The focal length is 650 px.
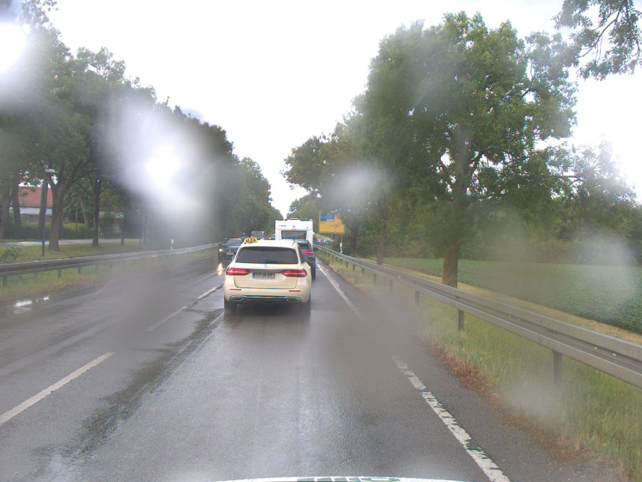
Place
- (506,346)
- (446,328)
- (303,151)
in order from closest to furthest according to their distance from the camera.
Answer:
(506,346) < (446,328) < (303,151)

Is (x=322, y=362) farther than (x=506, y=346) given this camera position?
No

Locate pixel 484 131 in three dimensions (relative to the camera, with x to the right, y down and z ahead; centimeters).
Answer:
(492, -314, 1954)

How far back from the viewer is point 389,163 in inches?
882

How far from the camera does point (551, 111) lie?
20.1m

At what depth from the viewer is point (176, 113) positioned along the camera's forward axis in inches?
2006

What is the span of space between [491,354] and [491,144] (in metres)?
13.4

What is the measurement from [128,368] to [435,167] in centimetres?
1826

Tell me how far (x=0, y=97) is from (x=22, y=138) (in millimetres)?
2340

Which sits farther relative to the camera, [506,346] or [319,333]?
[319,333]

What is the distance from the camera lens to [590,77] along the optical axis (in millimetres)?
9719

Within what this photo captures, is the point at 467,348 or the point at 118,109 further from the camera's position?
the point at 118,109

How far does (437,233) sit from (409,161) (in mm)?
3888

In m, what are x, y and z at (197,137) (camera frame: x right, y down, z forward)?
(-9.84, -7.82, 51.33)

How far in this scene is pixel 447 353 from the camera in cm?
860

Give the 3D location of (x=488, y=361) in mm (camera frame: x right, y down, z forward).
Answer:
(1937, 1333, 7533)

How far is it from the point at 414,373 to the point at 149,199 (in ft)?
149

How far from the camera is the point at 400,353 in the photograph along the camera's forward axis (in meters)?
8.90

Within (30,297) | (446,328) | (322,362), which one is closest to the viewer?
(322,362)

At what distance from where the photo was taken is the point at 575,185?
2269 centimetres

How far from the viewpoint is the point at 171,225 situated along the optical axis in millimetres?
51827

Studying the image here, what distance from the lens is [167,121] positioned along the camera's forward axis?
5007 cm

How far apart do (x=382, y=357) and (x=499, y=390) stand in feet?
7.19
